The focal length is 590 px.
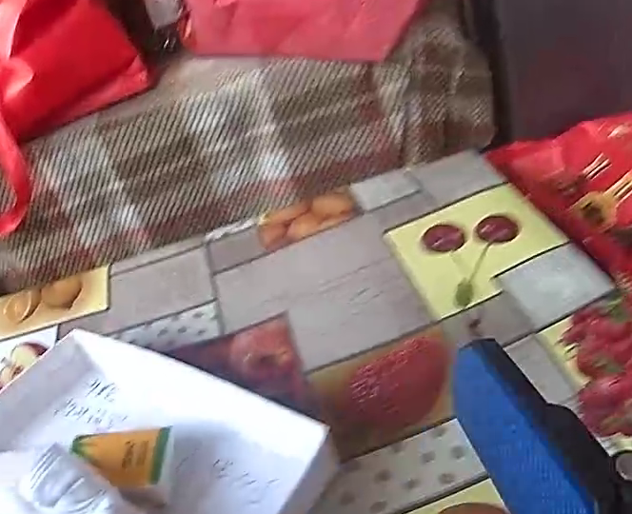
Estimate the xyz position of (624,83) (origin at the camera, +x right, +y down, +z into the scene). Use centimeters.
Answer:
(40.0, -19.9, 64.7)

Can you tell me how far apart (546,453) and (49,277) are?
0.716m

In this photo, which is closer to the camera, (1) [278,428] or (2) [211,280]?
(1) [278,428]

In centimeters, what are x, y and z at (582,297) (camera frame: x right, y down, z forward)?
(19.2, 3.4, 38.9)

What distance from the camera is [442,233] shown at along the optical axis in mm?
488

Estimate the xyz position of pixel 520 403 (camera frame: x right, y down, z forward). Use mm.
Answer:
(36, 26, 96)

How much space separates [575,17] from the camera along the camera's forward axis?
60.9 centimetres

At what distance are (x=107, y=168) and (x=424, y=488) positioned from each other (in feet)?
1.610

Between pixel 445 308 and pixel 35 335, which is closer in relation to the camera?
pixel 445 308

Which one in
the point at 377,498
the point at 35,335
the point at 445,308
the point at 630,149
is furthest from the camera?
the point at 630,149

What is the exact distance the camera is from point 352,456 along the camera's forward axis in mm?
346

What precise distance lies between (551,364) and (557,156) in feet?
1.208

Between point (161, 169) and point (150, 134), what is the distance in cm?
4.4

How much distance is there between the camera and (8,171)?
546mm

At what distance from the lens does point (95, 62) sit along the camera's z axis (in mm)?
587

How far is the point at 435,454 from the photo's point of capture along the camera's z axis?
0.333 m

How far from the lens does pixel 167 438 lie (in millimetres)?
351

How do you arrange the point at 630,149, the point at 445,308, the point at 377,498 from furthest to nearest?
the point at 630,149 > the point at 445,308 > the point at 377,498

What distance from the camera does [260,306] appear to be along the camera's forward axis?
0.482 meters

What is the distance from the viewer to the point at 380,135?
0.619 meters

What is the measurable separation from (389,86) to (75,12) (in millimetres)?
353

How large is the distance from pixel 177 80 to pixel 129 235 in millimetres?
194
